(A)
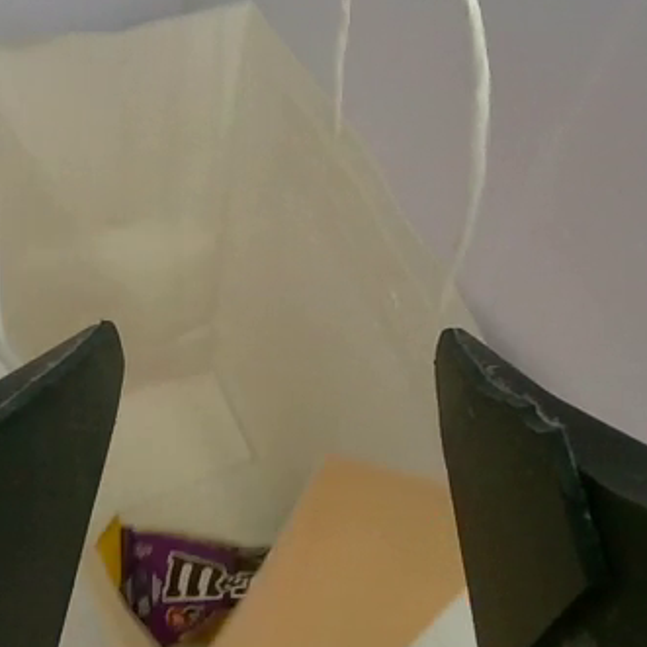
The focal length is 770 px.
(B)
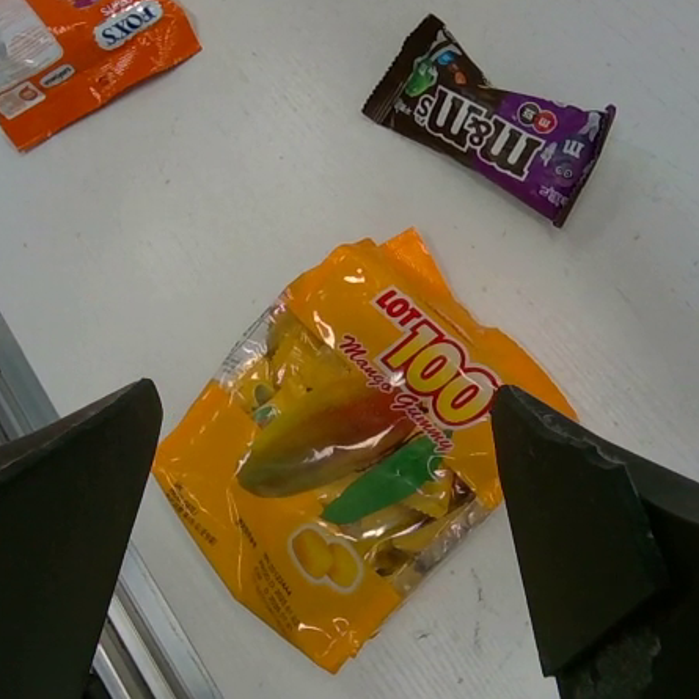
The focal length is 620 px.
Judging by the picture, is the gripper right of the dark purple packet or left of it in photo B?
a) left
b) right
a)
